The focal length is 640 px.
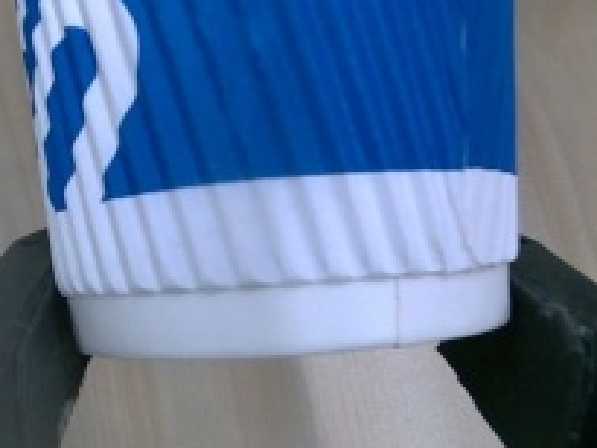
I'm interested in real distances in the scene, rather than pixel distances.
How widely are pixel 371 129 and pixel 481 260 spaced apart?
0.066 feet

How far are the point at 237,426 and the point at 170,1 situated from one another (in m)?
0.12

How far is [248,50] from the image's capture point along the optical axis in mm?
60

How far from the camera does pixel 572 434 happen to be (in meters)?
0.07

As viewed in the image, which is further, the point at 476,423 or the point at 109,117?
the point at 476,423

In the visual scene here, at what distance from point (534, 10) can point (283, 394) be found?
136 mm

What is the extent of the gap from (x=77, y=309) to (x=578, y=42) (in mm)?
179

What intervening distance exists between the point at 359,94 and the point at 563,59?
0.16 meters

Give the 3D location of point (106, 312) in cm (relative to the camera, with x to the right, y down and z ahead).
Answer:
(-2.1, 1.0, 6.8)

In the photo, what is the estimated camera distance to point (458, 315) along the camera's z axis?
7.0 centimetres

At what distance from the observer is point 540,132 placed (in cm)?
19.0

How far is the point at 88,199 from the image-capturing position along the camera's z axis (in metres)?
0.07

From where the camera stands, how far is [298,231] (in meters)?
0.06

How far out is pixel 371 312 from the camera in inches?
2.52

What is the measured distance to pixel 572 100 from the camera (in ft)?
0.64

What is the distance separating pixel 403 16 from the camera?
63 millimetres

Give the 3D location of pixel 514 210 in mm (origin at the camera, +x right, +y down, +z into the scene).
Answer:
(24, -2, 77)

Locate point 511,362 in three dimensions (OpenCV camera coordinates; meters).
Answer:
(0.027, 0.018, 0.086)

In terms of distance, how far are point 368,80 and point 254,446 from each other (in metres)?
0.12

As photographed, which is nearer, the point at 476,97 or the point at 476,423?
the point at 476,97

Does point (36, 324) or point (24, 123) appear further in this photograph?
point (24, 123)
